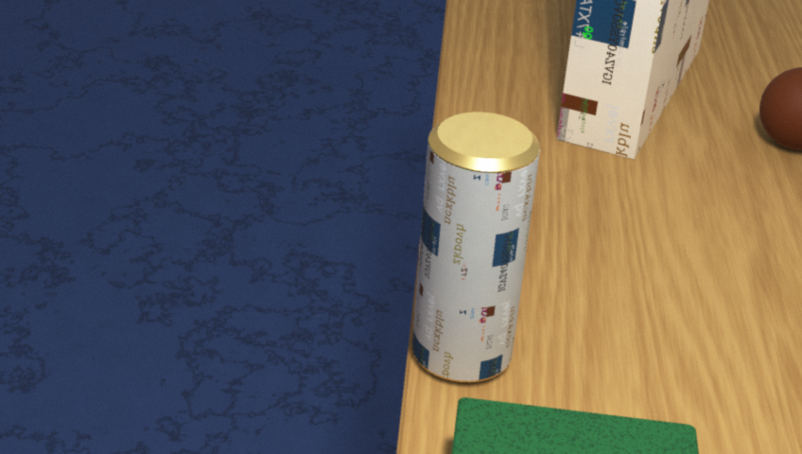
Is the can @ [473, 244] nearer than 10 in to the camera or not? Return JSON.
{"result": false}
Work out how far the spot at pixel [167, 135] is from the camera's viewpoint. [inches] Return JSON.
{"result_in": 83.9}
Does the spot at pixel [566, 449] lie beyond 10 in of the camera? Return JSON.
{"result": true}
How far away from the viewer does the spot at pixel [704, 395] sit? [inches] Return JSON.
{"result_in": 25.3}
